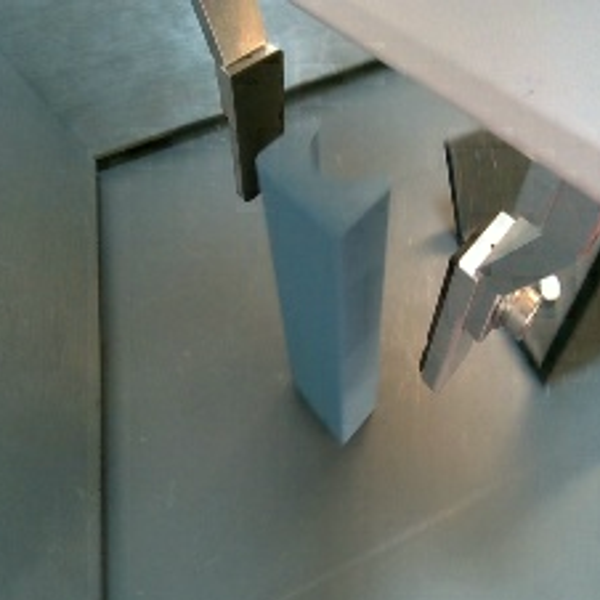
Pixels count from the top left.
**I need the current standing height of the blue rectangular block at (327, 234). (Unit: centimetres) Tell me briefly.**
In this pose, the height of the blue rectangular block at (327, 234) is 10.0 cm.

